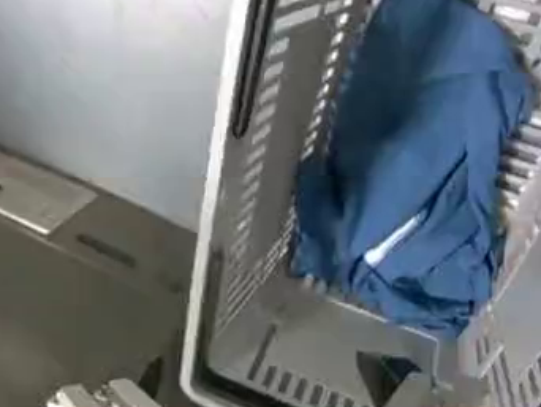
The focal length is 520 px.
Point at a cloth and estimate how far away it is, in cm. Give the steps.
Location: (415, 155)
Edge pixels: (362, 302), (493, 19)
Apparent span = √((493 − 362)² + (302 − 19)²) = 312 px
Actual span ≈ 28.9 cm
Distance = focal length × actual span ÷ apparent span = 520 × 28.9 ÷ 312 = 48.2 cm
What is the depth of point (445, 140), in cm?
44.1
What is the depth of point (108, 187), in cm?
67.9
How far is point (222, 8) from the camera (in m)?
0.503
